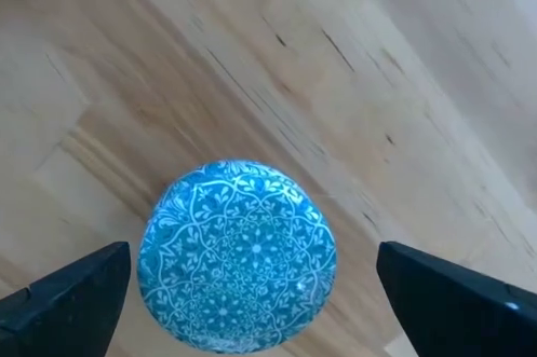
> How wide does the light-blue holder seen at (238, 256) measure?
6.1 cm.
